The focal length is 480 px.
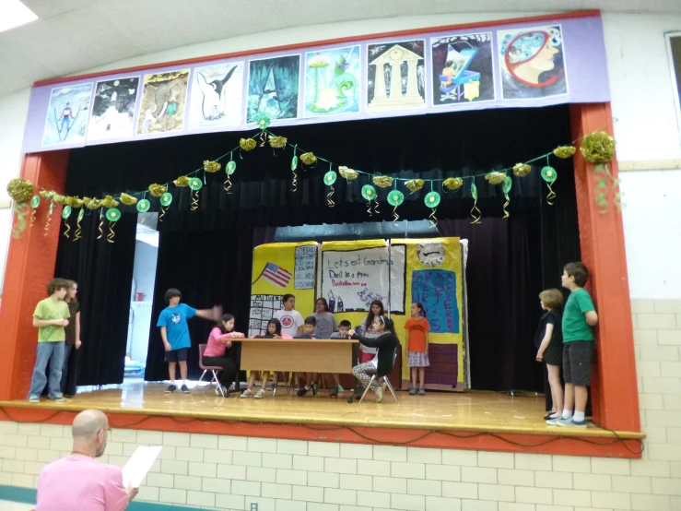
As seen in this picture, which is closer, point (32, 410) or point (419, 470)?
point (419, 470)

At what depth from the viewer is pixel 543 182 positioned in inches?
206

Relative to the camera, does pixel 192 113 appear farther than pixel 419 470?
Yes

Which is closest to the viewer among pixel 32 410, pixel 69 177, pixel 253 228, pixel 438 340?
pixel 32 410

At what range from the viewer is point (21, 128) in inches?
225

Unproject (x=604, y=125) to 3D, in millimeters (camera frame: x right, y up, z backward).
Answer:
(2306, 1129, -4156)

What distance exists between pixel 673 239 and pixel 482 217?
3957mm

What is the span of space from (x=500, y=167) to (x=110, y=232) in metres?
5.61

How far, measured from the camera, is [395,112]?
4559mm

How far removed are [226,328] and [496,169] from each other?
3927mm

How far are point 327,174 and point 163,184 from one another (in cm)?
253

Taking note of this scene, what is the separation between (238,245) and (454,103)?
19.1 feet

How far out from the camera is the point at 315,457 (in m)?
4.06

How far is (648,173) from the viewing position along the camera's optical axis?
4059 mm

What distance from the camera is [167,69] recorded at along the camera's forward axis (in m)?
5.26

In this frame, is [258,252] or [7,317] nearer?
[7,317]

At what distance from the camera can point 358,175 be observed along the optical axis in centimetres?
583

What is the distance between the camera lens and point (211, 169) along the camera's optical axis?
203 inches

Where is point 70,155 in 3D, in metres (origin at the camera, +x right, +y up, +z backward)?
(-3.43, 1.27, -6.06)

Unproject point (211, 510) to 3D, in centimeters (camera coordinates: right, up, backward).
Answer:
(-112, -221, -413)

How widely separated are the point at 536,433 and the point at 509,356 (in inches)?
156

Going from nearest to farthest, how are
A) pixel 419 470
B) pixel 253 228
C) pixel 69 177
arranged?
1. pixel 419 470
2. pixel 69 177
3. pixel 253 228

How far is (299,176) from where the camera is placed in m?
5.91
